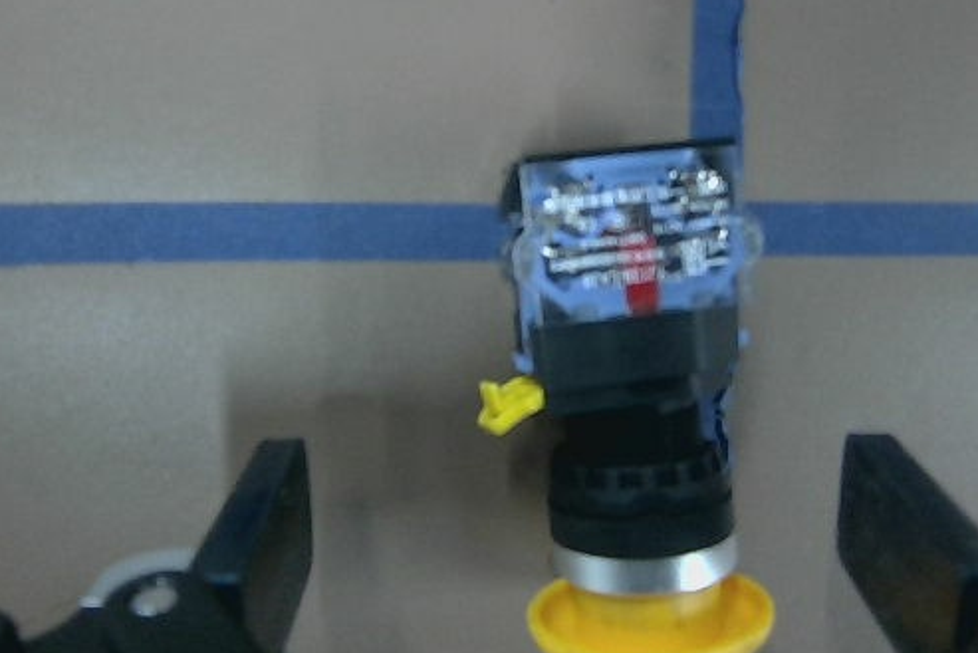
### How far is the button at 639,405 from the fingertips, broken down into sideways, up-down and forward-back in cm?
To bring the fingertips to the button at 639,405, the gripper must move 0.9 cm to the right, 1.8 cm up and 1.6 cm back.

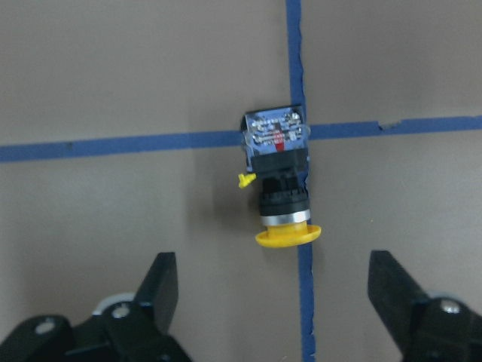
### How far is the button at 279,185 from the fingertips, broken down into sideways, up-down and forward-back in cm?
To bring the fingertips to the button at 279,185, the gripper must move 0.6 cm to the right, 2.7 cm up and 4.7 cm forward.

